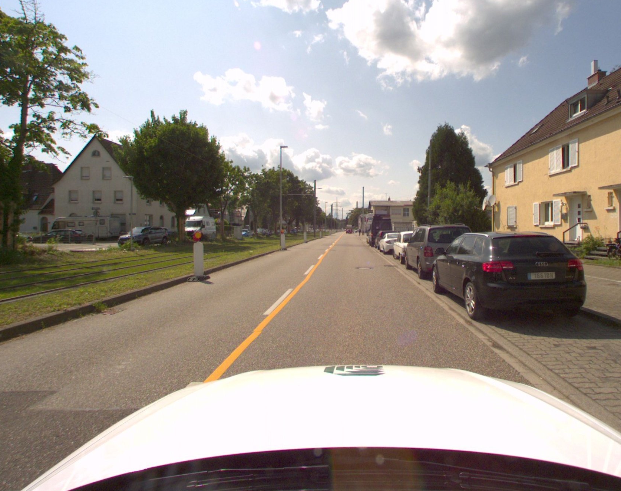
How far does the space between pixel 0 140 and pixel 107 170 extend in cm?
3008

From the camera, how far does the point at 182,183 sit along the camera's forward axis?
32.2 meters

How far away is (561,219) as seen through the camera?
17.5m

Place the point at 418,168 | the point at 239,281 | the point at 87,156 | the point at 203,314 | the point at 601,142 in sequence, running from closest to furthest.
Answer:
the point at 203,314 → the point at 239,281 → the point at 601,142 → the point at 418,168 → the point at 87,156

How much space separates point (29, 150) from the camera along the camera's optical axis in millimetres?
21482

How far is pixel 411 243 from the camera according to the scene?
12.5 meters

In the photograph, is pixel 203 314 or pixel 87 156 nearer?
pixel 203 314

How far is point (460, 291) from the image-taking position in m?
6.38

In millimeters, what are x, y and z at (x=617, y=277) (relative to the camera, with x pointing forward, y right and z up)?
(8763, 8174, -847)

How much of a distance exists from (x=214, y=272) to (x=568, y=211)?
17191mm

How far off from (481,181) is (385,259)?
92.1 feet

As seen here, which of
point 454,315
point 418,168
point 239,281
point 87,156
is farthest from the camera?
point 87,156

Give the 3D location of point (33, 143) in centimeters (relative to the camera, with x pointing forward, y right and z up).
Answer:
(1970, -1385, 518)

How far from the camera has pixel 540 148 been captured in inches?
767

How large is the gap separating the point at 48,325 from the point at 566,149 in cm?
2178

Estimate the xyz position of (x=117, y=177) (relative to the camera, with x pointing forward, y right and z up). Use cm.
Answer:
(4698, -2348, 832)

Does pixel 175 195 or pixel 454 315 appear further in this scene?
pixel 175 195

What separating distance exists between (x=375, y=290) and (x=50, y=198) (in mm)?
60773

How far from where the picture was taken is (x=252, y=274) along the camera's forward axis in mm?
12993

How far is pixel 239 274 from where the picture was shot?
522 inches

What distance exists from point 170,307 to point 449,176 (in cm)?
3581

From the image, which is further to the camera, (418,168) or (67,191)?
(67,191)

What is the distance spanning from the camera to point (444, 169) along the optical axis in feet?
123
